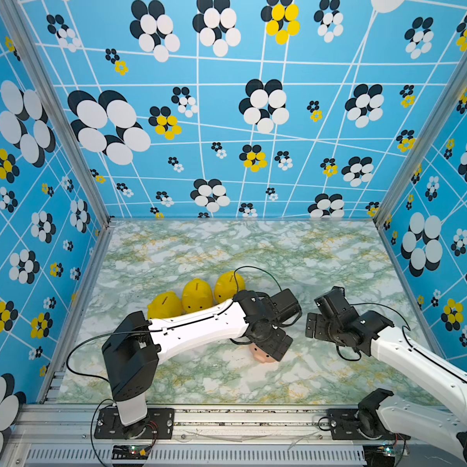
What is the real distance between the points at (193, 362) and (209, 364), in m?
0.047
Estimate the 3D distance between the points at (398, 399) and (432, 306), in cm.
47.1
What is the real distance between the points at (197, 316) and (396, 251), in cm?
99.4
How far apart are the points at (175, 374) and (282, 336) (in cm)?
35.1
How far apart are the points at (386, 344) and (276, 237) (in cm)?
67.4
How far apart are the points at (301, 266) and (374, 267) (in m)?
0.275
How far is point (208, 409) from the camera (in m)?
0.785
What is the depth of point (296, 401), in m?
0.791
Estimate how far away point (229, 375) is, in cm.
83.4
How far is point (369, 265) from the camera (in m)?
1.074
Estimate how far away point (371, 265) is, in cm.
107.4
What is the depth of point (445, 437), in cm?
48.8
